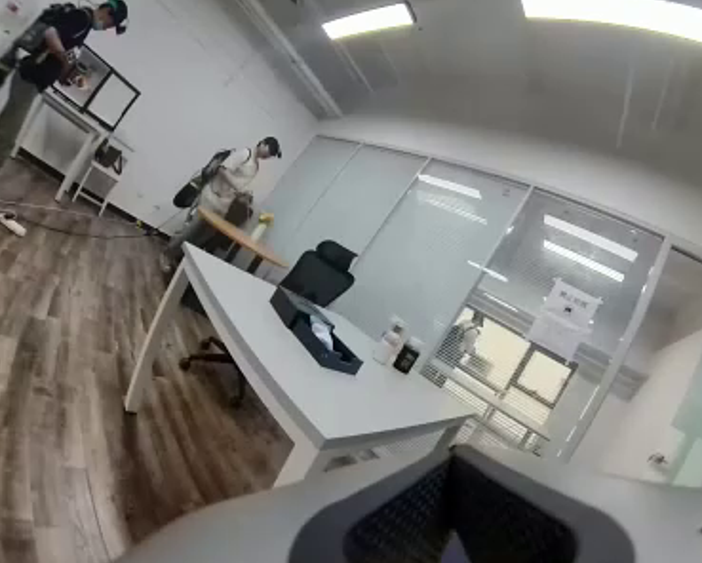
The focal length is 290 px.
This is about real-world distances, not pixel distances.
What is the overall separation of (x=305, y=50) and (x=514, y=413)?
4801 millimetres

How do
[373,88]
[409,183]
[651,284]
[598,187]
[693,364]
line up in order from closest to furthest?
[693,364] → [651,284] → [598,187] → [409,183] → [373,88]

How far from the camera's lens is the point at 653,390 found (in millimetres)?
974

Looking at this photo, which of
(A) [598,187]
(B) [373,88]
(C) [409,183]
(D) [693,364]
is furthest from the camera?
(B) [373,88]

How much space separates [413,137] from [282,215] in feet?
6.079

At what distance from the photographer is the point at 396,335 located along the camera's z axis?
1.159 m

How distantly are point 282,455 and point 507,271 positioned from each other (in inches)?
72.13

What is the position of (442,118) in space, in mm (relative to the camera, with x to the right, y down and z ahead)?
(922, -1856, 2900)

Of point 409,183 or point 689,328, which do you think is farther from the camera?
point 409,183

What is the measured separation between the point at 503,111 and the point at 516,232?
1.564 metres

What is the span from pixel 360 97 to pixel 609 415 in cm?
489.4

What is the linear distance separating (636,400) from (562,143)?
2191 mm

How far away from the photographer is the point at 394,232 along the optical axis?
2556mm

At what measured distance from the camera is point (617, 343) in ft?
3.953

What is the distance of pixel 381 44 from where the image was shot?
116.20 inches

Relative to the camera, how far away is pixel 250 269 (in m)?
2.730

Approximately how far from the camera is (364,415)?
570 mm

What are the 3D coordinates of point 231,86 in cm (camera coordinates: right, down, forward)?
(-163.6, -242.2, 337.4)

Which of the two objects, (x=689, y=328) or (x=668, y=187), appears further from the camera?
(x=668, y=187)

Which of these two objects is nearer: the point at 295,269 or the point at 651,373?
the point at 651,373

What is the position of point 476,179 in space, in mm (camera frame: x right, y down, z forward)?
(1060, -927, 2298)

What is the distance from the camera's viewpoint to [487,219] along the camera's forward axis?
207.4 centimetres

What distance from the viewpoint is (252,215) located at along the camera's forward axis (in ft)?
13.585
